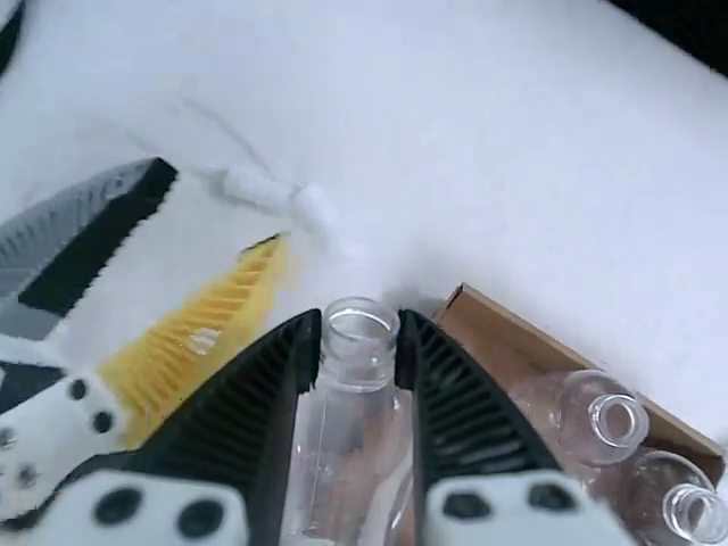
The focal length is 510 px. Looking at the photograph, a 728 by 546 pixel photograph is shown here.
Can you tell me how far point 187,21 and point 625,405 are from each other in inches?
13.93

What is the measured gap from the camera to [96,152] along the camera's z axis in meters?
0.34

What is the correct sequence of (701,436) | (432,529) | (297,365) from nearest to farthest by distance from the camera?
(432,529)
(297,365)
(701,436)

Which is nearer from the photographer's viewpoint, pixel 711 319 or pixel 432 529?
pixel 432 529

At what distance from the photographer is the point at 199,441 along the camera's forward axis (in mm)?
91

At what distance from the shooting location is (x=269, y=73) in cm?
34.5

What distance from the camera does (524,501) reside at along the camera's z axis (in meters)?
0.08

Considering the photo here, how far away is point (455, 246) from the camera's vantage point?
321mm

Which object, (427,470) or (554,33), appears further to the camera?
(554,33)

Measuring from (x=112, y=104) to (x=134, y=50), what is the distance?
4.1 cm

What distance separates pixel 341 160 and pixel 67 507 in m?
0.28

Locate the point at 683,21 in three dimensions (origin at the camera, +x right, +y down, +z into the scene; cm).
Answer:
(21.2, -17.4, 35.3)

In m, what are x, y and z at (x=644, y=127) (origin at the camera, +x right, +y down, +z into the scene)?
(0.175, -0.095, 0.335)

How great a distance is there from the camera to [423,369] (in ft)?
0.39

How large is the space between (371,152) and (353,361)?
0.21 m

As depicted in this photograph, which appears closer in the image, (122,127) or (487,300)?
(487,300)

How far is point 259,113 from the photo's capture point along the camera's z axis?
0.34 m

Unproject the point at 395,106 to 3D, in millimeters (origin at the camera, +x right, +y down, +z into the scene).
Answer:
(13, -111, 340)

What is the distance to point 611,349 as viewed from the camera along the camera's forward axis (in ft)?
1.01

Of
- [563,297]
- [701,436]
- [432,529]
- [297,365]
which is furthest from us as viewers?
[563,297]

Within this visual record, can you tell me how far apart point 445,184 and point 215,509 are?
279mm

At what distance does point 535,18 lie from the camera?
13.81 inches

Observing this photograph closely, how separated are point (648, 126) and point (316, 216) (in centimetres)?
22.4
